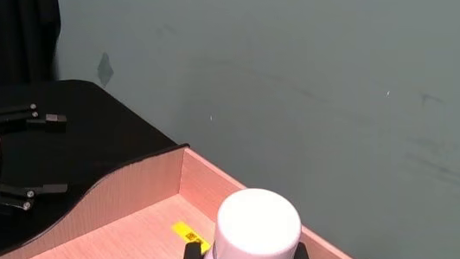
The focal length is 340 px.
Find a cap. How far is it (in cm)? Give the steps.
Pixel: (258, 232)
Edge pixels: (216, 232), (297, 244)
Span in pixels = sqrt((297 - 216)**2 + (244 - 232)**2) = 82 px
Physical span ~ 3.2 cm
Depth = focal length * physical span / span in pixels = 340 * 3.2 / 82 = 13.3 cm
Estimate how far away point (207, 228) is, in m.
0.311
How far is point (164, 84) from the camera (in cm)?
60.2
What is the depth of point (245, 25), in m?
0.443
